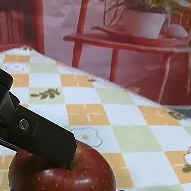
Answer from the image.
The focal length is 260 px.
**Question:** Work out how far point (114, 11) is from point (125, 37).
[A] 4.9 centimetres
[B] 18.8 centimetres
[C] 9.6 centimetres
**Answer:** C

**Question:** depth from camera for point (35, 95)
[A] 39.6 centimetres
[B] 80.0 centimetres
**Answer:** A

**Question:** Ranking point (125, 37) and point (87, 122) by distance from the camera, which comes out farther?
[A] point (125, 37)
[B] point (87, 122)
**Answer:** A

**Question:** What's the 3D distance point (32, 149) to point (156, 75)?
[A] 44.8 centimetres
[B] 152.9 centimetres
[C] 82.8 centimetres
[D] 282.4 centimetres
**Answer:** C

